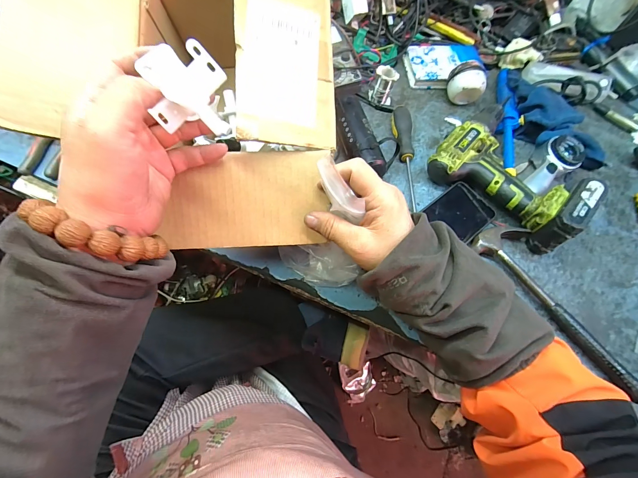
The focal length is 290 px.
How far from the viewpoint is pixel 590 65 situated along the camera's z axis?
2.029 ft

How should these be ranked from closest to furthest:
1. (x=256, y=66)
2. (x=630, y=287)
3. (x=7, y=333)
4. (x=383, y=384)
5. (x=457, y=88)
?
(x=7, y=333), (x=256, y=66), (x=630, y=287), (x=457, y=88), (x=383, y=384)

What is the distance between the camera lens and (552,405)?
259 mm

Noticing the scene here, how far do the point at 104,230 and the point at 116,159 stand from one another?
0.050 m

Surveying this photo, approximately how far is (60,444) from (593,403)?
1.439ft

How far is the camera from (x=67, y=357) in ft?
0.663

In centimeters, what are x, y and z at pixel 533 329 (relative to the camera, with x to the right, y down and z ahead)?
(20.4, 8.6, 27.6)

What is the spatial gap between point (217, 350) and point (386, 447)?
2.587ft

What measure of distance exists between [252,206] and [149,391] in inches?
16.64

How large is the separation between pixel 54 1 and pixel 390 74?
44.5 cm

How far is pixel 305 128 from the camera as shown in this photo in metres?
0.292

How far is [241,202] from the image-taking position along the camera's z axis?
305mm

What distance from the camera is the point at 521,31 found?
0.618 meters

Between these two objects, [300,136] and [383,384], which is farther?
[383,384]

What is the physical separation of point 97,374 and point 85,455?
0.076m

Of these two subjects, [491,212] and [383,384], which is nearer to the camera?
[491,212]

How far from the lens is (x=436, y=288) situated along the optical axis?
0.274 m

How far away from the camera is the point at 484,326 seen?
0.873 feet

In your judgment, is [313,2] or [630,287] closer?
[313,2]

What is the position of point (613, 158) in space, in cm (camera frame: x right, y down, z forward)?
(53.0, -14.5, 52.3)

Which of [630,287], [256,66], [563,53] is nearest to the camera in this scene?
[256,66]

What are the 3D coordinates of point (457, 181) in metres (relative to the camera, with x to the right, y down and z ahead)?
(0.215, -0.089, 0.449)

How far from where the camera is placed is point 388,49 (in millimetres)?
605
